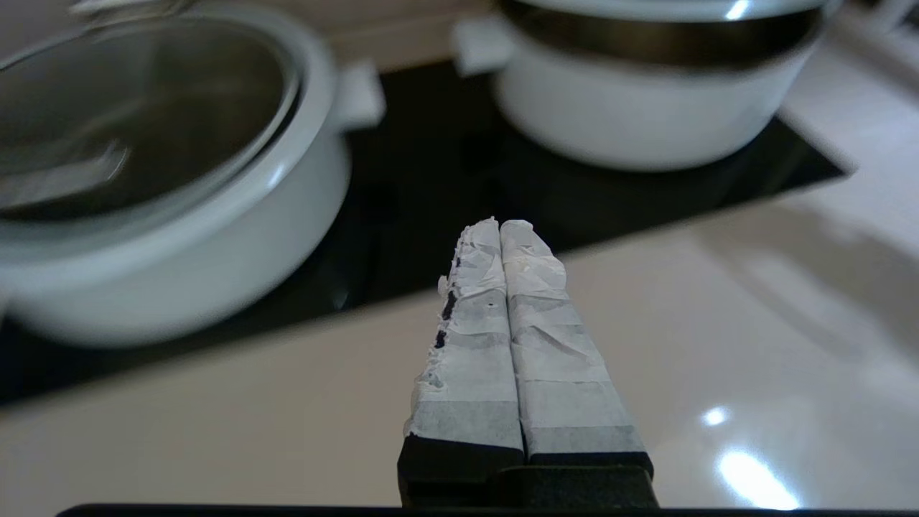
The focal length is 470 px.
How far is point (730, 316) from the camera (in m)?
0.391
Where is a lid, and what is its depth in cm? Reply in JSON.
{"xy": [145, 105], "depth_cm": 45.1}
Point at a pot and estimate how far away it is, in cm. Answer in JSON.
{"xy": [148, 253], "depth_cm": 30.0}
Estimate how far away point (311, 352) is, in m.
0.379
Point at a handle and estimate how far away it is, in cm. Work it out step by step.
Pixel: (479, 42)
Edges: (452, 50), (510, 40)
Span in pixels = √((510 − 452)² + (50 − 40)²) = 59 px
Real span ≈ 5.9 cm
Depth = focal length × real span ÷ span in pixels = 470 × 5.9 ÷ 59 = 47.0 cm
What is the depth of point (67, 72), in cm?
42.4
